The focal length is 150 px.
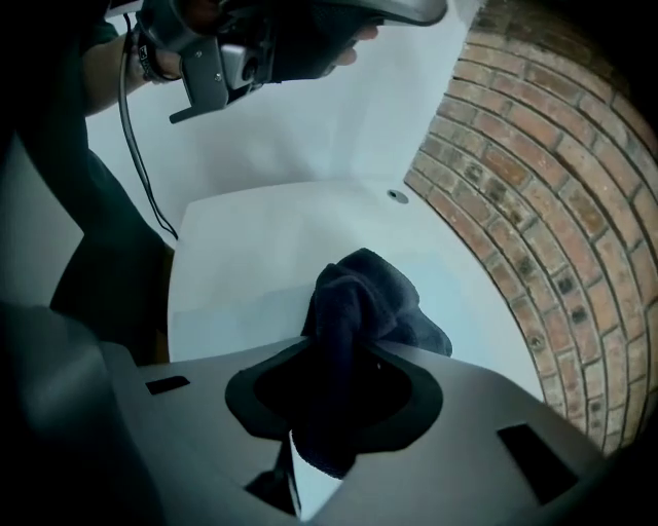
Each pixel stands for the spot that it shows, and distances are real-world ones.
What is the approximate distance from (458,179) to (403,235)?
0.23 meters

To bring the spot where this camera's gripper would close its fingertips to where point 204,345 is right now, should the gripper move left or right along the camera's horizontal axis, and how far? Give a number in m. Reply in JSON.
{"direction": "left", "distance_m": 0.144}

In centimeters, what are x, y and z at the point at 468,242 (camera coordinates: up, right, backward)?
(4.5, 35.1, -32.5)

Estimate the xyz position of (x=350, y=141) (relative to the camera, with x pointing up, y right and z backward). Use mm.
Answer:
(292, 44, -325)

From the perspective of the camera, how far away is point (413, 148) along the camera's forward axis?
1.227 ft

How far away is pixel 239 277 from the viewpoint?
0.20 meters

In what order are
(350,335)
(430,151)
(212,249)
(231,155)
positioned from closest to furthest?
(350,335) → (212,249) → (231,155) → (430,151)

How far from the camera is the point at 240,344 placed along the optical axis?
0.15 m

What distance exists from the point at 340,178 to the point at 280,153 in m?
0.17

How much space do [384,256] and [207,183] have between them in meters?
0.42

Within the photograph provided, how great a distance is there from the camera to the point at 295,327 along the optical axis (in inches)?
6.86

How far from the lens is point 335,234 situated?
0.27 meters

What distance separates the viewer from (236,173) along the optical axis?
29.9 cm

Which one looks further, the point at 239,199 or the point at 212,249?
the point at 239,199

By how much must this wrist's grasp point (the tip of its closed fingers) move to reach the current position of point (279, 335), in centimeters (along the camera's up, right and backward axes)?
(-3.4, -5.4, -5.9)

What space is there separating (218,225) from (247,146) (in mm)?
184

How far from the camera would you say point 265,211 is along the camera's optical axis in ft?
0.92

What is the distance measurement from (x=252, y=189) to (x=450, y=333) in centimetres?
47.5

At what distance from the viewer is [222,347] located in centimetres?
14.4

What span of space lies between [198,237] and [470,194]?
0.59m

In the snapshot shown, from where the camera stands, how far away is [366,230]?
0.29 metres

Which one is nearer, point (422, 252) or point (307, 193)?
point (422, 252)

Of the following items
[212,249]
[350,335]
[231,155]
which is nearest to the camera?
[350,335]

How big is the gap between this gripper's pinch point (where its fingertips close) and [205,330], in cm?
15.8

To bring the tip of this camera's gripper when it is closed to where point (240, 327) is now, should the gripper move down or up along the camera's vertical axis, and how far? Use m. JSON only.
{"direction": "down", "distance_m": 0.027}

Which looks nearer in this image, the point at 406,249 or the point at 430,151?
the point at 406,249

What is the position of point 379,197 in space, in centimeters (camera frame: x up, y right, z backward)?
(16.2, 12.3, -37.5)
